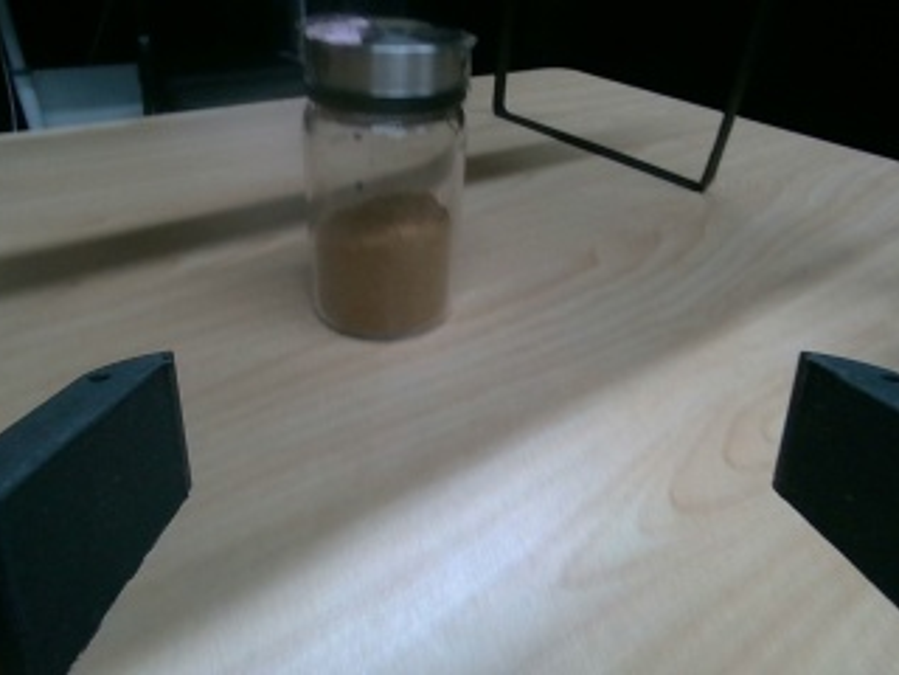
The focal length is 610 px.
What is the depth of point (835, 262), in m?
0.26
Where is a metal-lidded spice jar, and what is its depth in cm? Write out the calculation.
Position in the image: (386, 175)
Edges: (304, 171), (464, 171)
Apparent size = 464 - 304 = 160 px
Real size ~ 4.7 cm
Depth = focal length * real size / apparent size = 610 * 4.7 / 160 = 17.9 cm
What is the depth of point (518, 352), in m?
0.19
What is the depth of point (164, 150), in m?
0.34
